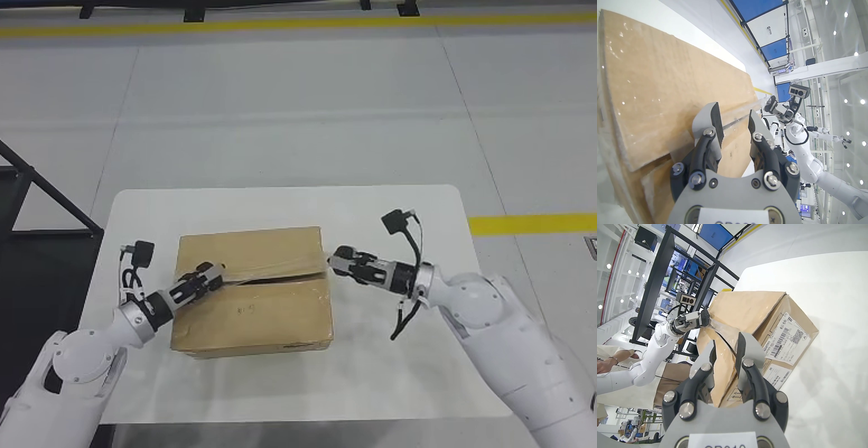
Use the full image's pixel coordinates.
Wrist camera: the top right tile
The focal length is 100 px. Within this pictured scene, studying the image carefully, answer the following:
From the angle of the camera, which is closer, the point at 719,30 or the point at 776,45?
the point at 719,30

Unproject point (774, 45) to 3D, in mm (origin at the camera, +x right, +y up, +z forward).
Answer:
(1424, 2399, 3559)

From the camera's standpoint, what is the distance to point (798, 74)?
5863 millimetres

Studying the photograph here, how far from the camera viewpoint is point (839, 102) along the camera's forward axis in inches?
211.24

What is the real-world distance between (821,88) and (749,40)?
18.643ft

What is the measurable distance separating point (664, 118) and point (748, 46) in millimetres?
3316

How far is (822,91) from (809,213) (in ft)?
23.093

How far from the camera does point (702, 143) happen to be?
77mm

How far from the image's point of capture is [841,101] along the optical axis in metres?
5.323

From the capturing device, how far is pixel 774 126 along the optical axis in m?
2.228

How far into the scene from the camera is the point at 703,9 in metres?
1.337

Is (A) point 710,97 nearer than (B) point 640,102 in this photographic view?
No

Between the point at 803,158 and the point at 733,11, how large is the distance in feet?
9.672

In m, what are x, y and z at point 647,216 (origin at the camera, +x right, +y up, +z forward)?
(-0.068, -0.081, 0.069)

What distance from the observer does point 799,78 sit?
5.856 metres

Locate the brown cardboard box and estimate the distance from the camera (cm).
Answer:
(661, 85), 9.0 cm

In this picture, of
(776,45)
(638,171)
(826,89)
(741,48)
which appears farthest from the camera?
(826,89)

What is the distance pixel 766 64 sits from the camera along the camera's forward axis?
16.517 ft
